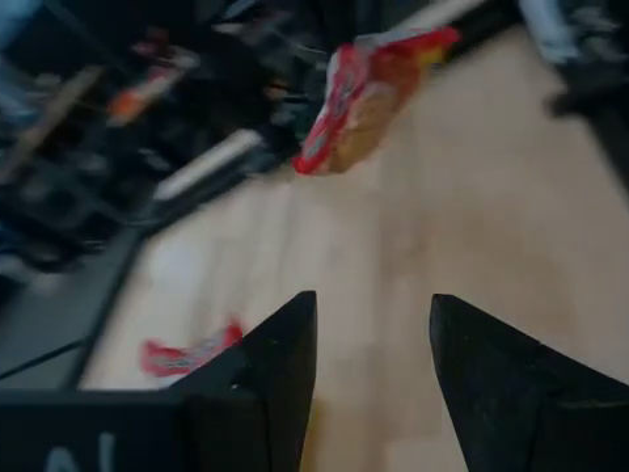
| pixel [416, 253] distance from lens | 16 inches |
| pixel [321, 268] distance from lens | 18 inches |
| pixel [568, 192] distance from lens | 13 inches |
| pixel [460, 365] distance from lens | 3 inches |
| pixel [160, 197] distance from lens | 34 inches |
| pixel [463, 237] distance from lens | 15 inches |
